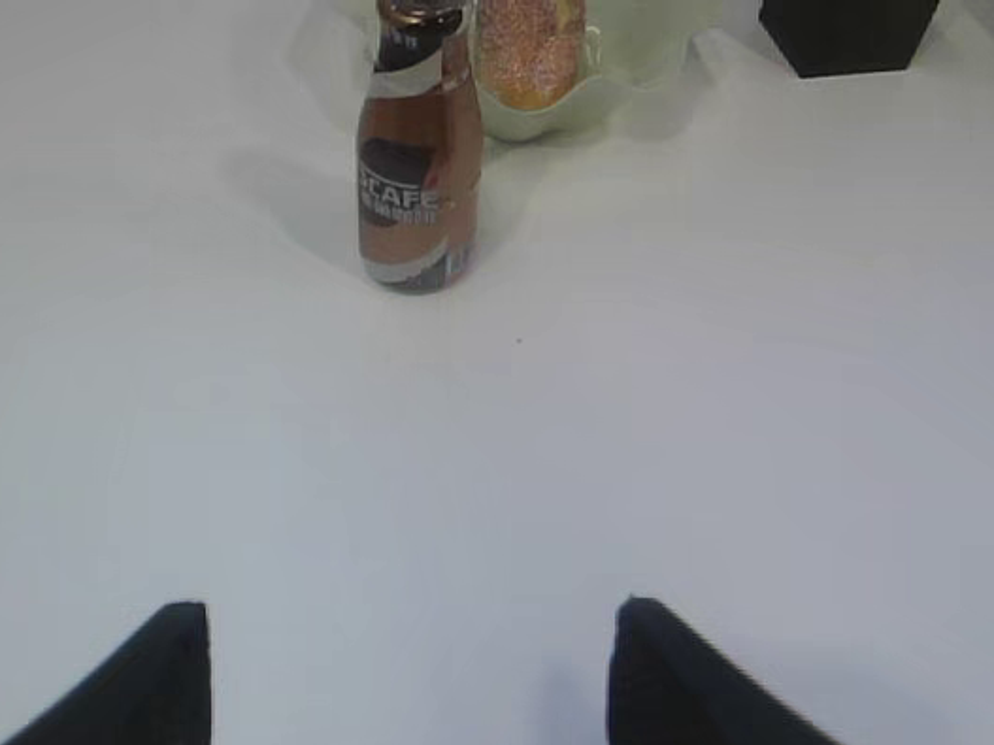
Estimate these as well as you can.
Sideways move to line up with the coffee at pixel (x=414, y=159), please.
0.5cm to the right.
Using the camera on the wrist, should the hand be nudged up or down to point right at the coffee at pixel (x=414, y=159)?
Up.
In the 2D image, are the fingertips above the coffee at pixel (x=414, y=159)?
No.
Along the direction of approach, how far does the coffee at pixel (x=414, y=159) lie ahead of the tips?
About 31.1cm.
